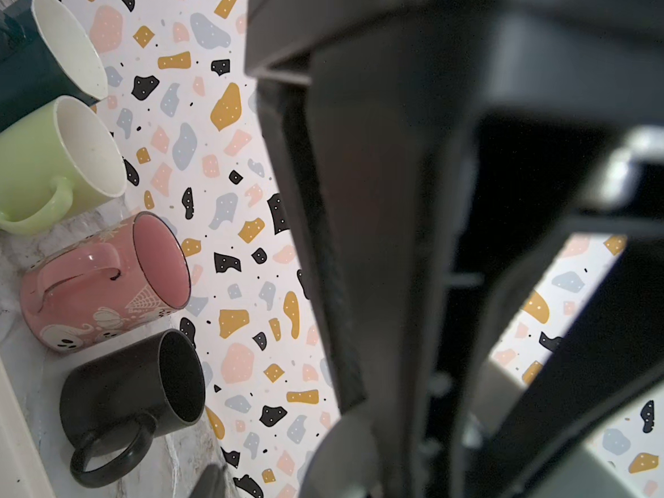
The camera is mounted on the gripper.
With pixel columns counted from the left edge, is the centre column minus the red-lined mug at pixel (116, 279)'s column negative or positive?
positive
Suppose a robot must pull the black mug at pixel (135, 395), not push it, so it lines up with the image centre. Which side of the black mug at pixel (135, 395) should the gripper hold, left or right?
right
